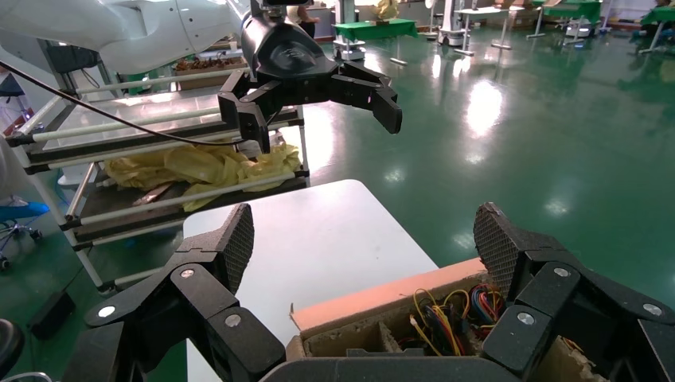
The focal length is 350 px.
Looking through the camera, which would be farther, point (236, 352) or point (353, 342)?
point (353, 342)

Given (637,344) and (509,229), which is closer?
(637,344)

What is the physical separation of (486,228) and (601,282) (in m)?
0.05

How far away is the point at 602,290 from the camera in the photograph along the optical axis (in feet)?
0.31

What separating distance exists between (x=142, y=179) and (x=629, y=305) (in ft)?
4.06

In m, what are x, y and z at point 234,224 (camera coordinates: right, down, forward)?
(-0.040, 0.011, 0.130)

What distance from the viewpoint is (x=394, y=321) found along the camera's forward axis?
424 millimetres

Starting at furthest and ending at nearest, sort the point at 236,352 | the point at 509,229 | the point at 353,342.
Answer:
1. the point at 353,342
2. the point at 509,229
3. the point at 236,352

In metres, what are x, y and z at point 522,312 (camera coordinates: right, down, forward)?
(0.044, 0.028, 0.083)

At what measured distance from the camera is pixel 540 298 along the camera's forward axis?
3.45 inches

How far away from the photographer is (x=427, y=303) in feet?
1.38

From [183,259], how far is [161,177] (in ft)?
3.75

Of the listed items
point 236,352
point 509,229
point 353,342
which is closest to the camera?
point 236,352

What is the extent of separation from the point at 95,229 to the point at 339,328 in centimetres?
93.2

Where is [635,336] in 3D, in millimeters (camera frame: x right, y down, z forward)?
(71, 34, 83)

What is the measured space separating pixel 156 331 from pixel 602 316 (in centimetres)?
11.9

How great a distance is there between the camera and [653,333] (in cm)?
7.9

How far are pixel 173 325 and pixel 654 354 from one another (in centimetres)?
11.8

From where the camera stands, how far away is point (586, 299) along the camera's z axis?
0.315 feet

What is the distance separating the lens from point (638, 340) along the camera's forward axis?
8.2cm

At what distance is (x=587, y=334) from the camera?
96 millimetres

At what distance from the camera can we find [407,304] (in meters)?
0.42
